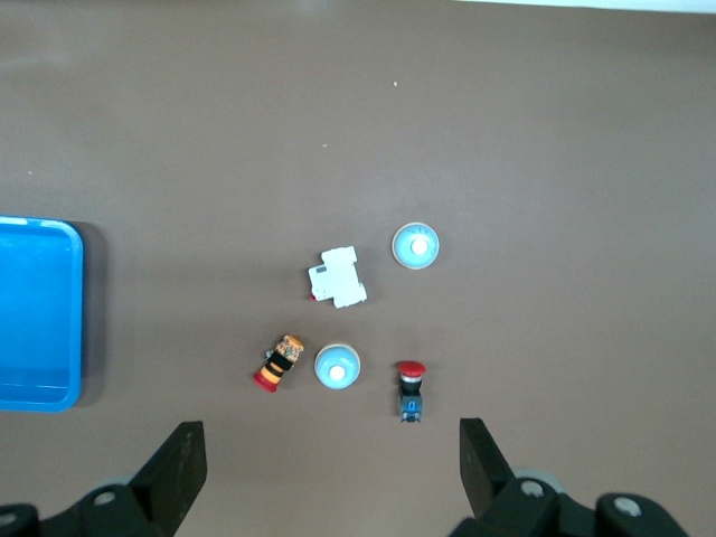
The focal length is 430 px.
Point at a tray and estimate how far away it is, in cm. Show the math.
Location: (39, 314)
Edges: (42, 219), (42, 412)
Span in the image = 412 − 219 = 193 px
True span ≈ 26.1 cm
Distance = focal length × true span ÷ span in the image = 430 × 26.1 ÷ 193 = 58.2 cm
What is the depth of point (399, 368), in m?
0.61
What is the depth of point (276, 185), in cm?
59.7
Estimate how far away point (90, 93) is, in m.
0.58
